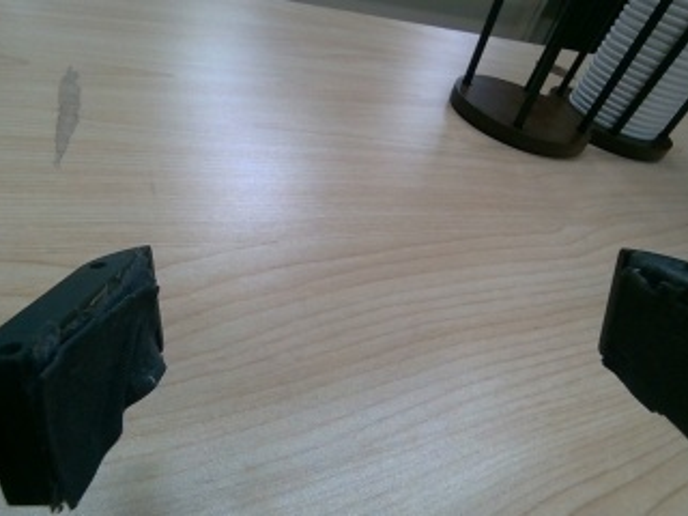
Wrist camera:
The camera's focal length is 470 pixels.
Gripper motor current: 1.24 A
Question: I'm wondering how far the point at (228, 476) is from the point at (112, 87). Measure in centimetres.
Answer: Around 21.1 centimeters.

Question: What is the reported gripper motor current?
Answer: The reported gripper motor current is 1.24 A.

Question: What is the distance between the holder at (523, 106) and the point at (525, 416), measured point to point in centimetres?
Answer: Around 24.0 centimeters.

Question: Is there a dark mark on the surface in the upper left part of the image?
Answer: Yes, there is a dark, elongated mark on the surface in the upper left part of the image.

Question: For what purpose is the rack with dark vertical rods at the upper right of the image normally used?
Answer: It is normally used to hold a stack of items, such as disposable cups or lids, neatly in place.

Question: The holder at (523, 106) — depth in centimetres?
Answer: Around 32.5 centimeters.

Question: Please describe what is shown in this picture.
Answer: The picture shows a light surface with a wood-grain pattern, two black gripper fingers at the left and right edges, and a dark rack with vertical rods holding a stack of white ridged items at the upper right.

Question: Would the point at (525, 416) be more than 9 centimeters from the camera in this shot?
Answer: Yep.

